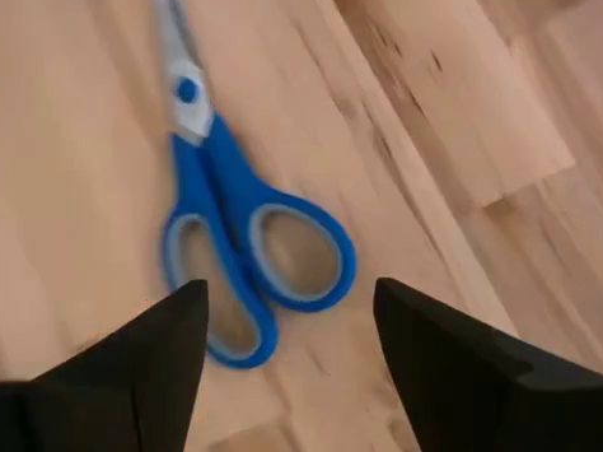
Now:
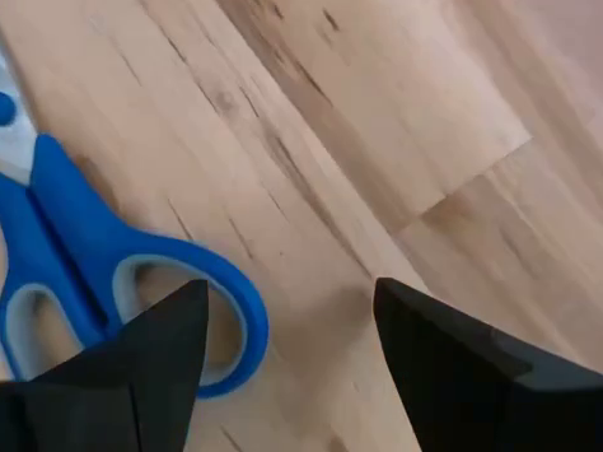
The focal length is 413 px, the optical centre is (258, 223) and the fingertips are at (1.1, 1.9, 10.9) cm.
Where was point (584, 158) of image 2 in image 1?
out of view
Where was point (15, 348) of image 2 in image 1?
[172, 256]
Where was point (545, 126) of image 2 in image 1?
[588, 156]
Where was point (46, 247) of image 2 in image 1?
[207, 190]
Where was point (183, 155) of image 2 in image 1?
[312, 141]
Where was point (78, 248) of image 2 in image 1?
[229, 194]
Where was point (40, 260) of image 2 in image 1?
[200, 198]
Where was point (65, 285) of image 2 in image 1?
[215, 219]
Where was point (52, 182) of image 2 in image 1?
[214, 148]
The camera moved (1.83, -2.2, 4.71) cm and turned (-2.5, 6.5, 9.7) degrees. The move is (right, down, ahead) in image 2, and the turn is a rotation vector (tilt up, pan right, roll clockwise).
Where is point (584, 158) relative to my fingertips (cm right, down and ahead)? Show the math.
In image 1: out of view, so can't triangulate
Depth ≈ 10.4 cm
Right of the camera = (x - centre x) × depth / focal length = (584 - 258) × 10.4 / 413 = 8.2 cm
Down from the camera = (y - centre y) × depth / focal length = (158 - 223) × 10.4 / 413 = -1.6 cm
Offset = (right, down, depth) - fingertips = (8.2, -1.6, 10.4) - (1.1, 1.9, 10.9) = (7.1, -3.5, -0.5) cm
Between the fingers? no
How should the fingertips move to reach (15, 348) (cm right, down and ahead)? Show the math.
In image 1: (172, 256)
Lens distortion: small
Corrected for the turn = (172, 256) rotated by (2.5, -6.5, -9.7) degrees = (128, 257)
Parallax in x = 128 - 15 = 113 px
Pixels from centre = 128 - 258 = -130 px
Depth = (focal length × move right - pixels from centre × move ahead) / parallax = (413 × 1.83 - (-130) × 4.71) / 113 = (755.79 - (-612.3)) / 113 = 1368.09 / 113 = 12.1 cm
Right of the camera = (x - centre x) × depth / focal length = (15 - 258) × 12.1 / 413 = -7.1 cm
Down from the camera = (y - centre y) × depth / focal length = (348 - 223) × 12.1 / 413 = 3.7 cm
Offset = (right, down, depth) - fingertips = (-7.1, 3.7, 12.1) - (1.1, 1.9, 10.9) = (-8.2, 1.8, 1.2) cm
Between the fingers? no
